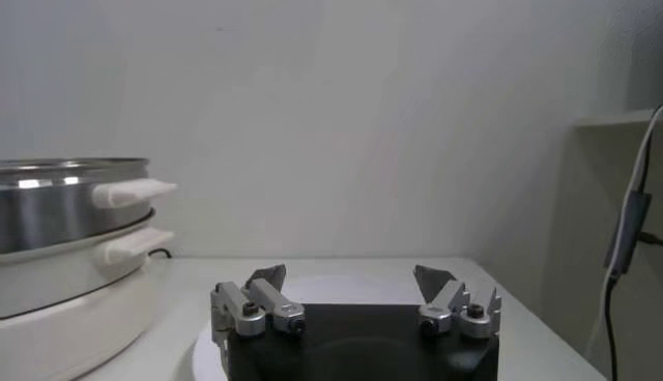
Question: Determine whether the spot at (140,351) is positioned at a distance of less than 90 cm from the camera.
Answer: yes

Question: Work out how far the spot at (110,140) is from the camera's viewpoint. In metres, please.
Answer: I'd estimate 0.689 m.

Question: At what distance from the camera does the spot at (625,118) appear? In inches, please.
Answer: Roughly 22.0 in from the viewpoint.

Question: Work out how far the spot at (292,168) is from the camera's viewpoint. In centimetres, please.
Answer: The depth is 69.0 cm.

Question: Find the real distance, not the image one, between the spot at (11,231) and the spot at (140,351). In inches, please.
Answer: Roughly 7.8 in in a straight line.

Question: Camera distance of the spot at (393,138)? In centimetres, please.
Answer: Maybe 67.6 cm.

